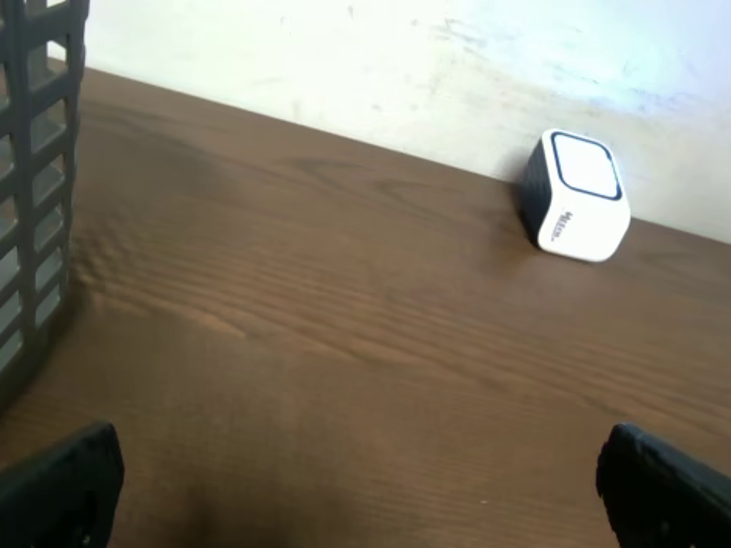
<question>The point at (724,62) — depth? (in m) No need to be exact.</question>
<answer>0.53 m</answer>
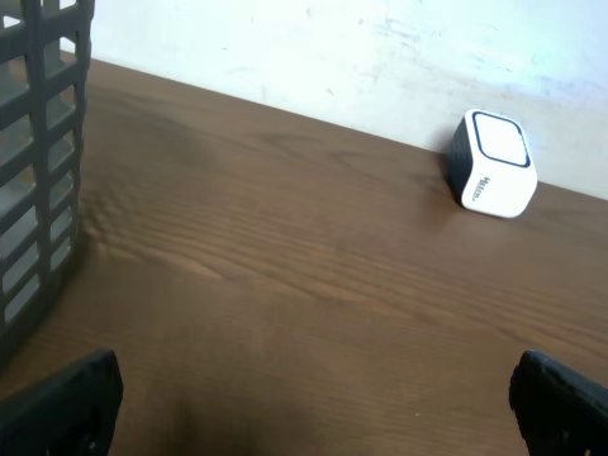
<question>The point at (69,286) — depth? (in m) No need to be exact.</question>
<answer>0.27 m</answer>
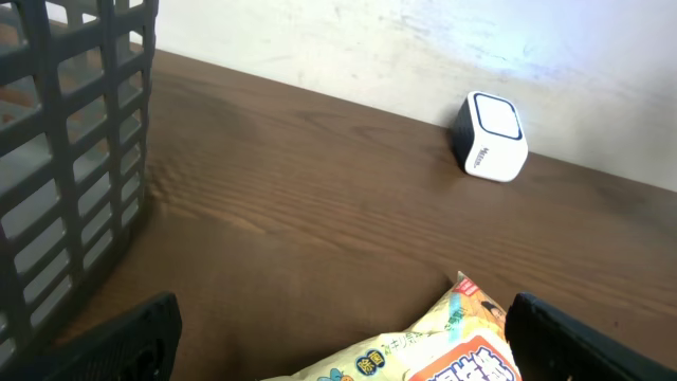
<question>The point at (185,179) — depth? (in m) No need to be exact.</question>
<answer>0.33 m</answer>
